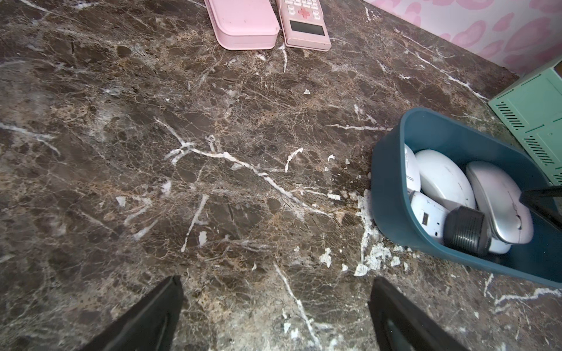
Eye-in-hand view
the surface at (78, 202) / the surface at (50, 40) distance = 0.186 m
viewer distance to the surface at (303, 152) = 0.257 m
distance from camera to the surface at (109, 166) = 0.194 m
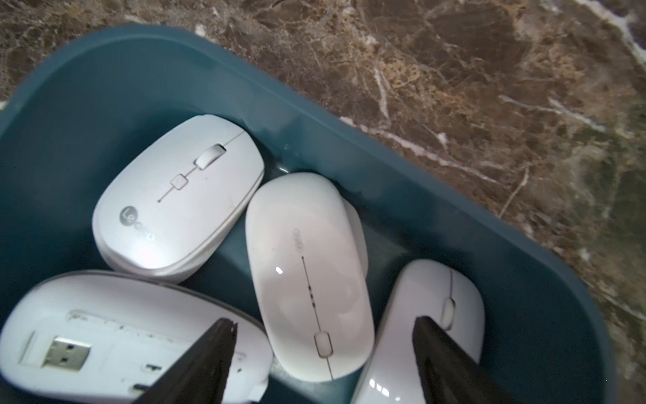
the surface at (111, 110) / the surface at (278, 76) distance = 0.094 m
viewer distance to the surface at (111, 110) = 0.102 m
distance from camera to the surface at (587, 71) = 0.169 m
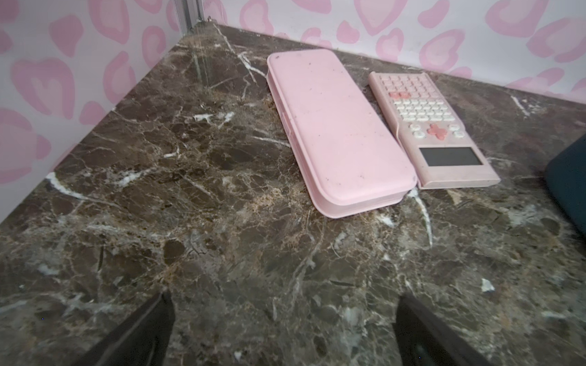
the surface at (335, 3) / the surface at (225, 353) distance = 0.415 m
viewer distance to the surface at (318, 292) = 0.169 m
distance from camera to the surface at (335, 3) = 0.340 m
